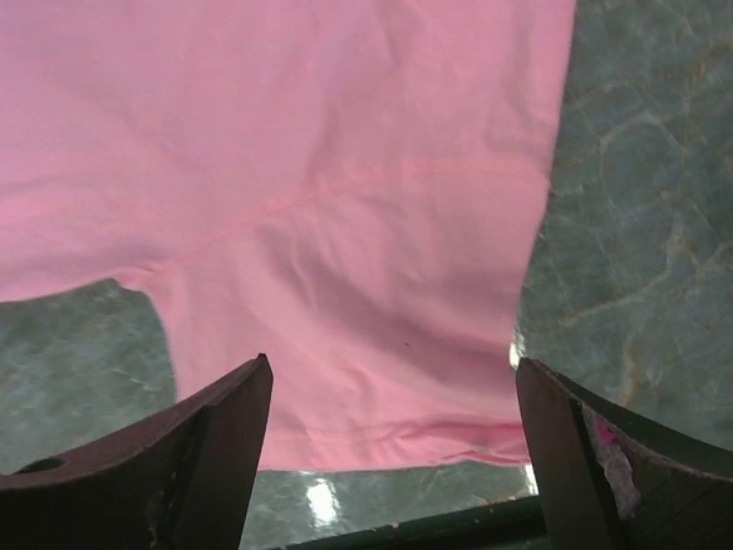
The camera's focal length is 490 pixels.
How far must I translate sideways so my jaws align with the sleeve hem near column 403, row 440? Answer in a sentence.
The left-right offset of the sleeve hem near column 403, row 440 with respect to the end effector is 0.4cm to the right.
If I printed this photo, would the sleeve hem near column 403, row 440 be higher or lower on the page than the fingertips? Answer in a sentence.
The sleeve hem near column 403, row 440 is lower in the photo.
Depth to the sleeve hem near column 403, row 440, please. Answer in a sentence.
The sleeve hem near column 403, row 440 appears at a camera distance of 25.1cm.
